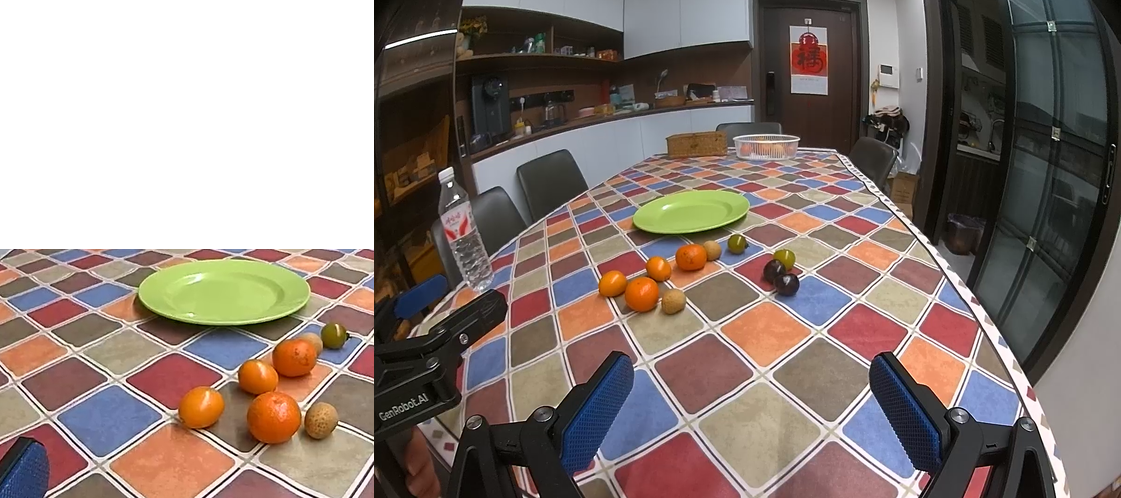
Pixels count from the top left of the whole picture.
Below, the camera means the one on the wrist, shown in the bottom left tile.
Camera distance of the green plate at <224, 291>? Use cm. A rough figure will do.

About 55 cm

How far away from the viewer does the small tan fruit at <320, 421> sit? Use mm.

About 291 mm

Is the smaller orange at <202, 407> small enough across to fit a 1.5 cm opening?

No

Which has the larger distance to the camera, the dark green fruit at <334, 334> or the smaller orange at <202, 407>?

The dark green fruit

